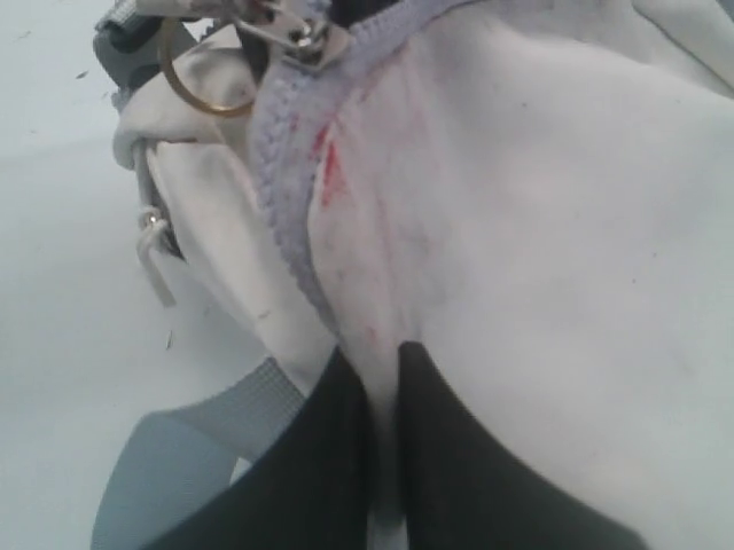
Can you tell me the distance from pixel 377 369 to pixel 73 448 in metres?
0.18

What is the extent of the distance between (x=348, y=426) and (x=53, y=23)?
0.896 ft

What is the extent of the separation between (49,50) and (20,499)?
199mm

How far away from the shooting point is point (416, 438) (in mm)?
84

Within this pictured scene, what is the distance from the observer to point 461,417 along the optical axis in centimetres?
8.8

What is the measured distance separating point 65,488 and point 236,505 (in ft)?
0.66

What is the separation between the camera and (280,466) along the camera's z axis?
7.6cm

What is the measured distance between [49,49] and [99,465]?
191 mm

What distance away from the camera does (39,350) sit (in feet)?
0.79

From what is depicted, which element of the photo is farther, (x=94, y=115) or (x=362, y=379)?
(x=94, y=115)

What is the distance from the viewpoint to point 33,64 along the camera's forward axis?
0.27 metres

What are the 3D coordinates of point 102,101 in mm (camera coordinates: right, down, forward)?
(-122, -69, 264)

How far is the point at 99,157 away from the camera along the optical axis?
0.847ft

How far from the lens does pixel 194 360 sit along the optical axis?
9.36 inches

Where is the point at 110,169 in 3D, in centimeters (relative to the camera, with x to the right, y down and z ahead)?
(-11.5, -3.7, 25.7)

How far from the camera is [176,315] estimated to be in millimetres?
242

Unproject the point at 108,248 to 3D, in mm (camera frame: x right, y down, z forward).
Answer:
(-112, -1, 249)

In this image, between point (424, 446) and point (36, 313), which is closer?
point (424, 446)

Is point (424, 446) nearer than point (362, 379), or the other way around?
point (424, 446)

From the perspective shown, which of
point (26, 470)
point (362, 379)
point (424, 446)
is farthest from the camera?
point (26, 470)

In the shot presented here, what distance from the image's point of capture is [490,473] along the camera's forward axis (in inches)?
2.83

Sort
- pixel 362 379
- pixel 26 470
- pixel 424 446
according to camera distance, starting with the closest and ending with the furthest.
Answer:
1. pixel 424 446
2. pixel 362 379
3. pixel 26 470

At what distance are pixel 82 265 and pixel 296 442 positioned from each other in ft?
0.66
